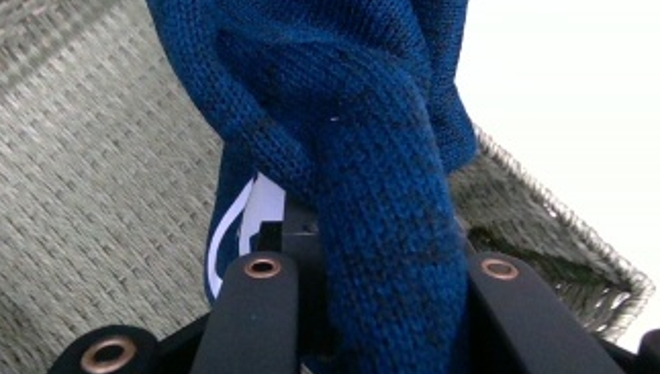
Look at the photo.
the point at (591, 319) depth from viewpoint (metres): 0.22
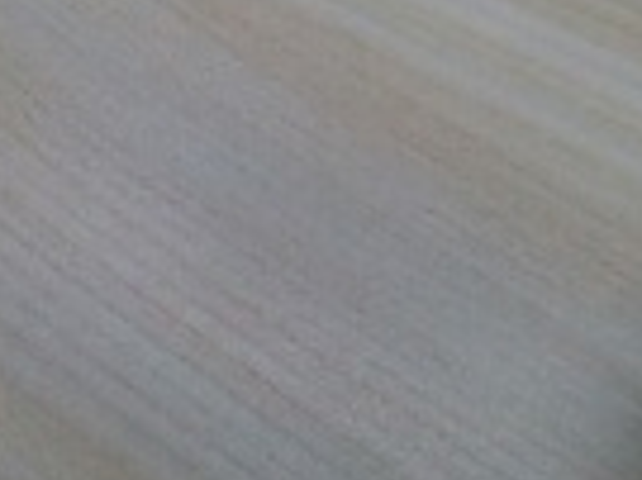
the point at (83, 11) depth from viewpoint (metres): 0.12
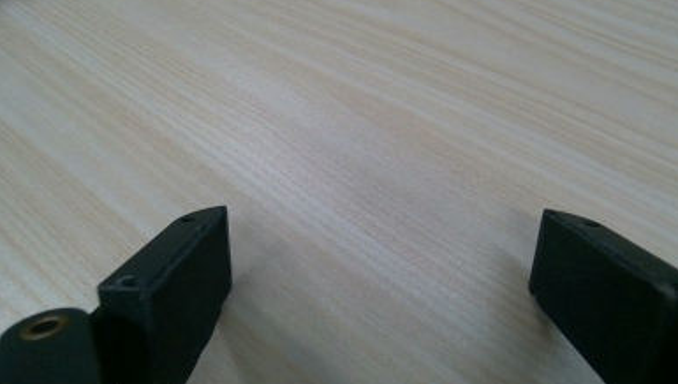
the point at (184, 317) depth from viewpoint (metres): 0.07
